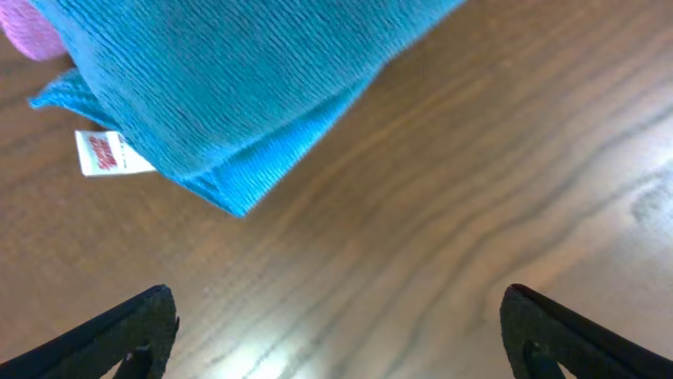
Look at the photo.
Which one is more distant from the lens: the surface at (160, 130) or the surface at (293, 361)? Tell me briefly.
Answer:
The surface at (293, 361) is deeper.
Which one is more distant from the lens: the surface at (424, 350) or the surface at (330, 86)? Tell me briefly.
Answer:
The surface at (424, 350) is deeper.
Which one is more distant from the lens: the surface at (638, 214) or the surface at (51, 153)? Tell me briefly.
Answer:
The surface at (638, 214) is deeper.
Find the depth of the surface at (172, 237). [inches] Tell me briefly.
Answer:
About 6.7 in from the camera.
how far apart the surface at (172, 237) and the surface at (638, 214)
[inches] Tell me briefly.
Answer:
Roughly 9.9 in in a straight line.
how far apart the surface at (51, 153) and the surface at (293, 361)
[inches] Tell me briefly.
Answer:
It comes to 6.3 in.
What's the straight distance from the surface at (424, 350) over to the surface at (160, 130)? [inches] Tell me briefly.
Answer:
About 6.7 in.
